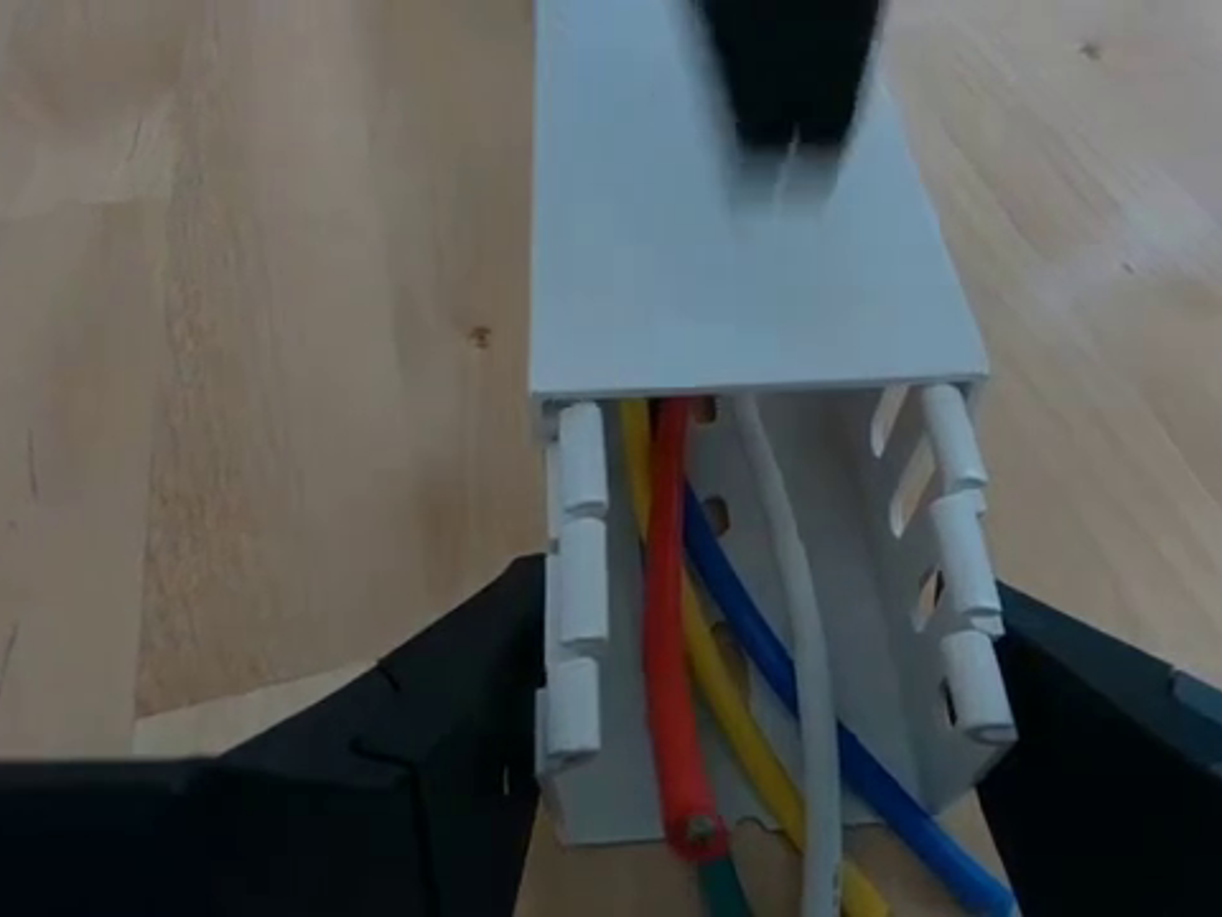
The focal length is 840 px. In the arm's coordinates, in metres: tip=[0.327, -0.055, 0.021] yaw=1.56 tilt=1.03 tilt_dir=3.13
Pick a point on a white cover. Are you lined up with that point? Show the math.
White cover: at (734, 233)
Where the gripper would land if lowered straight down: (740, 620)
Error right in the picture ~ -0.001 m
Error up in the picture ~ 0.029 m
Picture right, in the arm's axes = (cos(yaw), sin(yaw)) = (cos(1.56), sin(1.56)) = (0.011, 1.000)
Picture up, in the arm's axes = (-sin(yaw), cos(yaw)) = (-1.000, 0.011)
Move = error right * picture right + error up * picture up = -0.001 * (0.011, 1.000) + 0.029 * (-1.000, 0.011) = (-0.029, -0.001) m
Goal = tip + move = (0.327, -0.055) + (-0.029, -0.001) = (0.298, -0.056) m
Length of the move = sqrt((-0.029)**2 + (-0.001)**2) = 0.029 m
Lined up (within 0.02 m)? 0.029 >= 0.02, so no
